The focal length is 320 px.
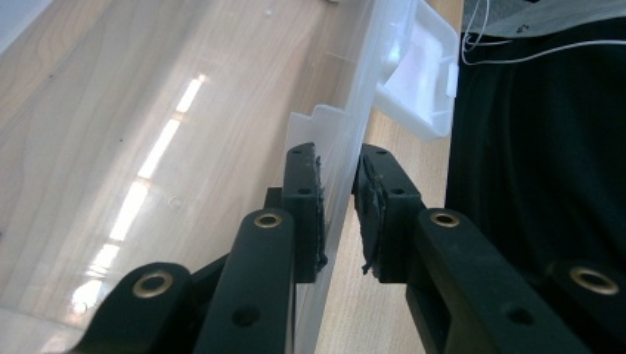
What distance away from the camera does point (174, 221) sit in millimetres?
177

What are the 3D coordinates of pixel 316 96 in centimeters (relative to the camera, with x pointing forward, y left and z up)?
(22.5, -0.4, 5.6)

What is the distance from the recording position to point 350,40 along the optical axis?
0.250 meters

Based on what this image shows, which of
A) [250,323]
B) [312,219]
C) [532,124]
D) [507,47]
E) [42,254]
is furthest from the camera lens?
[507,47]

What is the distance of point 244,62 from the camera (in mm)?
226

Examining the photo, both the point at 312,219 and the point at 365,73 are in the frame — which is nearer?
the point at 312,219

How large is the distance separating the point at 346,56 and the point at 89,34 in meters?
0.179

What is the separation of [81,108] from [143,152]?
0.161 feet

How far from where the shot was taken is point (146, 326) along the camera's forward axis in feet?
0.162

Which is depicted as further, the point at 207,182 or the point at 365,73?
the point at 207,182

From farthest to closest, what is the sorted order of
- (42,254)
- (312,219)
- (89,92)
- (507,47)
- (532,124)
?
(507,47) → (532,124) → (89,92) → (42,254) → (312,219)

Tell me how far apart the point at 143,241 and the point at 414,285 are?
0.148 meters

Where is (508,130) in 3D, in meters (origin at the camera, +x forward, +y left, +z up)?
(0.238, -0.147, 0.034)

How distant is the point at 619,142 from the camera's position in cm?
18.7

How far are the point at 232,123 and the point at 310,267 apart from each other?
0.481ft

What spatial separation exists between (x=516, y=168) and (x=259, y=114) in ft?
0.592

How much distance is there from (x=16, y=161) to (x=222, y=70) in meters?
0.129

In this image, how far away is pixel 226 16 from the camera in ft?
0.787

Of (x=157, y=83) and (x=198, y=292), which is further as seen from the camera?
(x=157, y=83)

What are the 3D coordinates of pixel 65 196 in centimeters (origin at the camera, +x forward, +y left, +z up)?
(17.3, 13.4, -1.1)

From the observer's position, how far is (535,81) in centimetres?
24.5

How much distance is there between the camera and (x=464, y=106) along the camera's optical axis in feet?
0.866

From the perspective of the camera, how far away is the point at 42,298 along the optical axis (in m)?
0.154
